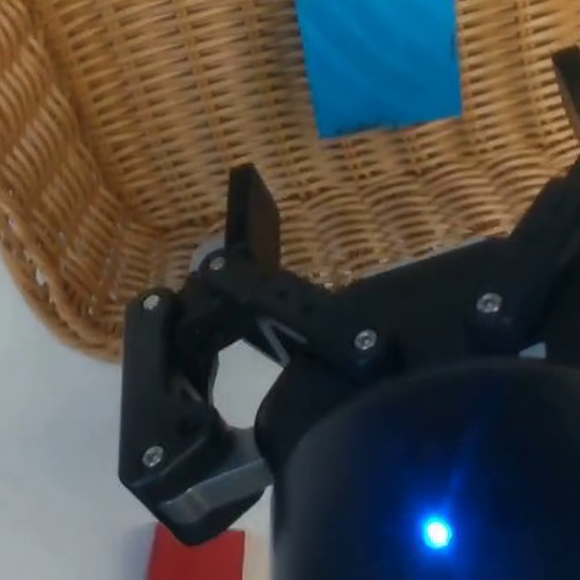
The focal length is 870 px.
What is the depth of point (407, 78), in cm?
28.8
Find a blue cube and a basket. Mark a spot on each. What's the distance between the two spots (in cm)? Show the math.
Blue cube: pixel (376, 5), depth ≈ 27.5 cm
Basket: pixel (99, 42), depth ≈ 33.5 cm
Gap across the image ≈ 10.1 cm
Depth gap = 33.5 − 27.5 = 6.0 cm
Distance = √(gap across the image² + depth gap²) = √(10.1² + 6.0²) = 11.7 cm
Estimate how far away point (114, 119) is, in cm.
35.0
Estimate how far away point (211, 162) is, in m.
0.359
